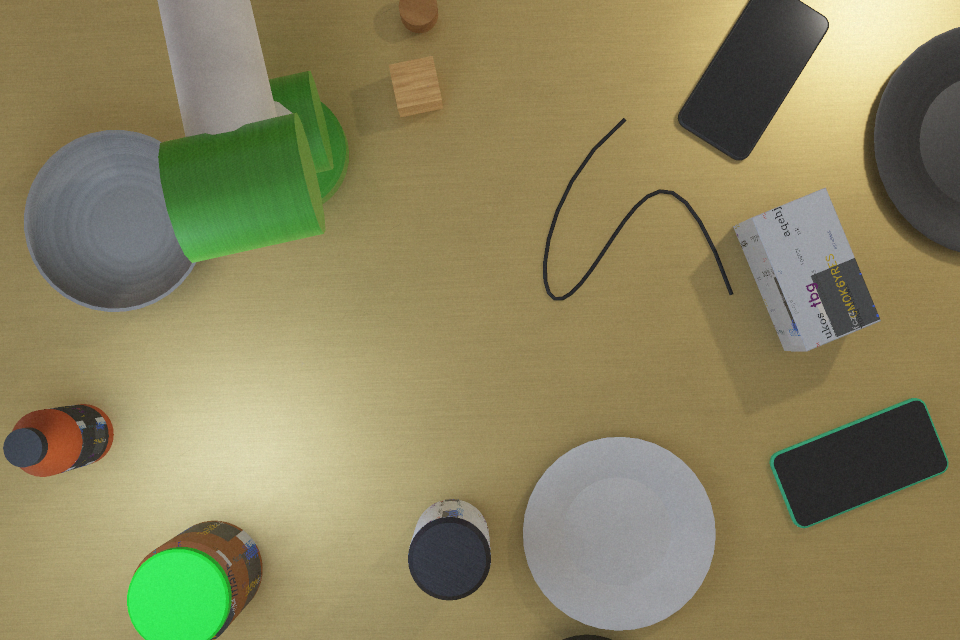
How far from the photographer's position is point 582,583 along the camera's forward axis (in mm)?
1070

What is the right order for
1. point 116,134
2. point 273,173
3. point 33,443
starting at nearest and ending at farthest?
point 273,173
point 33,443
point 116,134

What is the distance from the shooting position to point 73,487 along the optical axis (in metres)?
1.08

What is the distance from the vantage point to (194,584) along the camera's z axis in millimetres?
937

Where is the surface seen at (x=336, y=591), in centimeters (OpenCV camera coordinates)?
(-12.8, 24.1, 107.6)

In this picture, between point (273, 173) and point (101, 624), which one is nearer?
point (273, 173)

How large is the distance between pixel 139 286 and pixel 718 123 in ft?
1.75

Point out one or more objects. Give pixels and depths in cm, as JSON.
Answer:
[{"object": "phone", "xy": [859, 462], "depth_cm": 107.4}, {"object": "jar", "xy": [195, 583], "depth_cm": 93.7}]

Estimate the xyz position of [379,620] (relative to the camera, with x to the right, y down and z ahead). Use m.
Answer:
(-0.089, 0.267, 1.076)

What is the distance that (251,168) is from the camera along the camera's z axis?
746 millimetres

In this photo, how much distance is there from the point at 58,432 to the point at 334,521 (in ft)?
0.83

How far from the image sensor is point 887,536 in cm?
108.1

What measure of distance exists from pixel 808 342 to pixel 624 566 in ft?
0.84

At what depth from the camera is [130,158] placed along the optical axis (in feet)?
3.50

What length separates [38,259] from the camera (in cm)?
104.0

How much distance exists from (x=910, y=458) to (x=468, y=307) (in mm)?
415

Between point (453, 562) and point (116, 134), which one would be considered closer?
point (453, 562)

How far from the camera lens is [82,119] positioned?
108.4 centimetres
